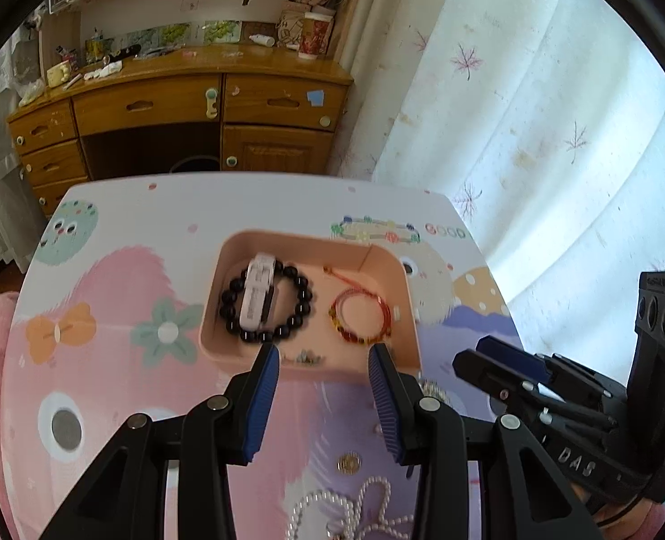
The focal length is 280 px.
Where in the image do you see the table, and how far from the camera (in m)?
[111, 269], 0.233 m

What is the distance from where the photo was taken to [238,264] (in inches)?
10.39

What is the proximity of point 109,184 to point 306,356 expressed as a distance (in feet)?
1.235

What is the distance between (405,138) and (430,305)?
0.316 metres

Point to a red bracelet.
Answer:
(361, 312)

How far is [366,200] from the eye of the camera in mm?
403

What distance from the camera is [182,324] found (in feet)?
0.744

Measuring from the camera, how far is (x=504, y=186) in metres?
0.335

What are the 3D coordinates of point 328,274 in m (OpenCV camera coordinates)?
(-0.004, 0.005, 0.299)

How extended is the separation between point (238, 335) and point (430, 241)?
29.1cm

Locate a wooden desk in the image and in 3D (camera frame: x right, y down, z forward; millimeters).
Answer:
(178, 103), at (-408, -460, 568)

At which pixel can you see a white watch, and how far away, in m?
(257,292), 0.209 m

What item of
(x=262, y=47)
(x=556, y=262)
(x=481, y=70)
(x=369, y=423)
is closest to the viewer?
(x=369, y=423)

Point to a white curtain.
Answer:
(525,134)

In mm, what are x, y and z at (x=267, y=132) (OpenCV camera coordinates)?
(-184, -403, 722)

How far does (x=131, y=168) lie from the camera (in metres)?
0.907

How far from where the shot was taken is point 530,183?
0.966 ft

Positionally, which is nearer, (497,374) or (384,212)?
(497,374)

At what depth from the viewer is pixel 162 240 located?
0.273m

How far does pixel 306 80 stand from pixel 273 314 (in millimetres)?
653

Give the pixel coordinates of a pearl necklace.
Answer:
(345, 517)

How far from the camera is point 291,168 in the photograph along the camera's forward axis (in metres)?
0.845

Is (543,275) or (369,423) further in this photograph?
(543,275)
